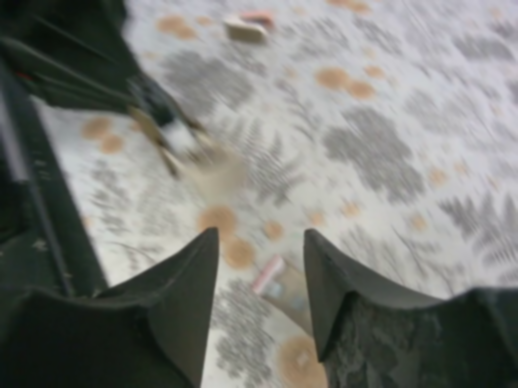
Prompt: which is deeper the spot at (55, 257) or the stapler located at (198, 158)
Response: the spot at (55, 257)

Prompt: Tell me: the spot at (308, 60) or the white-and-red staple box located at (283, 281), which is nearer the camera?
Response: the white-and-red staple box located at (283, 281)

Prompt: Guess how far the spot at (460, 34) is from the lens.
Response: 0.420 meters

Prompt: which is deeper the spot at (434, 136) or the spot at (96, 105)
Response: the spot at (434, 136)

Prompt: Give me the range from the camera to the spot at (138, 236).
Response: 0.314 meters

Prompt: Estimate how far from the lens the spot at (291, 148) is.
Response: 0.351 meters

